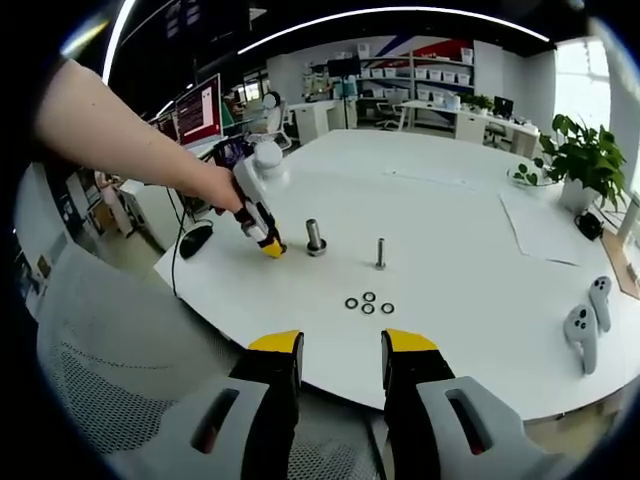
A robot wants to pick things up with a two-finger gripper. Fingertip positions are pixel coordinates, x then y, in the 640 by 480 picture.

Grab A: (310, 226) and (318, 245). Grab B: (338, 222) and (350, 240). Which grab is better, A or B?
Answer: A

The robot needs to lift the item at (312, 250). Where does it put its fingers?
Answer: [[300, 243], [328, 229]]

